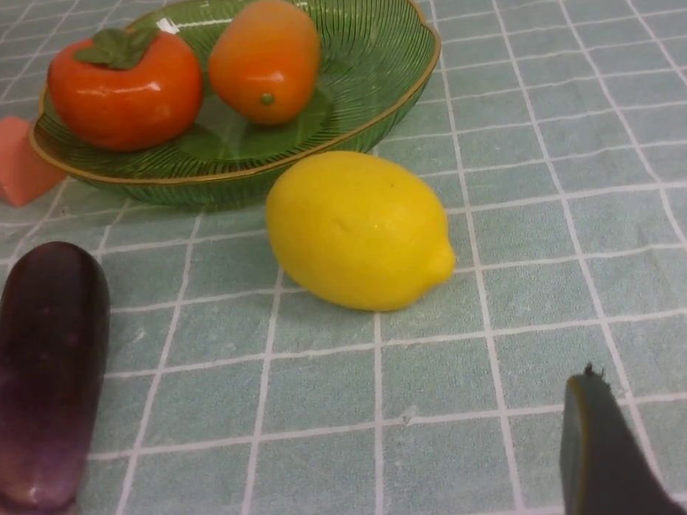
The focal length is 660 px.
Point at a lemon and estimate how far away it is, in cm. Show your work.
Location: (359, 229)
Edges: (272, 249), (445, 213)
Apparent size = sqrt((445 - 272)^2 + (249 - 213)^2) = 177 px
Real size: about 7.6 cm
Depth = focal length * real size / apparent size = 660 * 7.6 / 177 = 28.3 cm
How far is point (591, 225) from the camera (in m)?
0.33
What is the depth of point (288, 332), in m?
0.30
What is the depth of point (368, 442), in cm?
25.6
